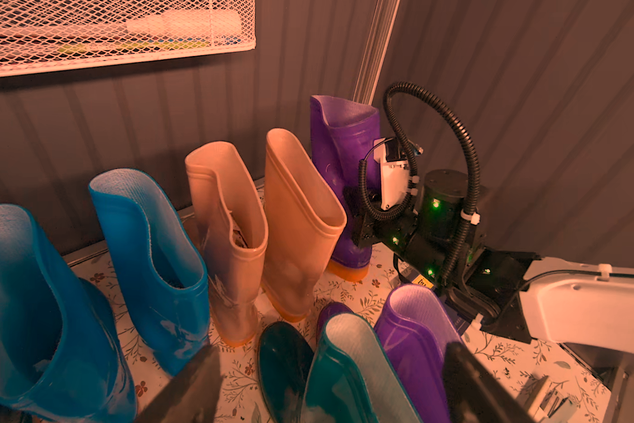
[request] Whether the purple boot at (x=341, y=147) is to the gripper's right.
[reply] Yes.
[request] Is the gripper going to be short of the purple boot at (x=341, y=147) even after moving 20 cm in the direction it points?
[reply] Yes.
